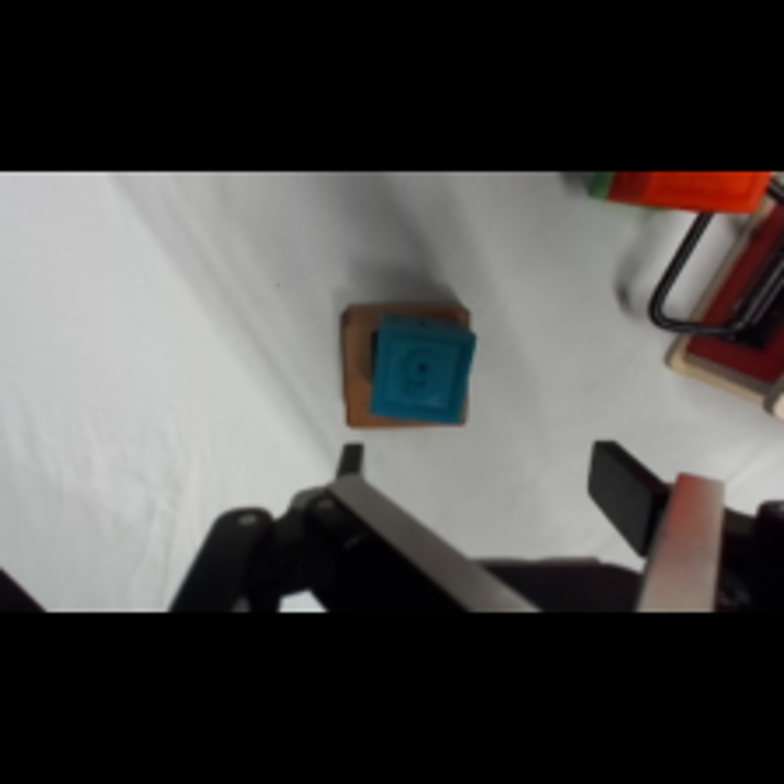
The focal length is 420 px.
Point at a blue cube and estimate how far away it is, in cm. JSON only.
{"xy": [421, 365], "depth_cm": 25.9}
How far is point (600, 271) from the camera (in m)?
0.32
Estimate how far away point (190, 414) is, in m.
0.35
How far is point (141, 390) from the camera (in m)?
0.34
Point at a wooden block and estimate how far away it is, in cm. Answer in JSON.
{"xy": [362, 323], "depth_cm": 29.1}
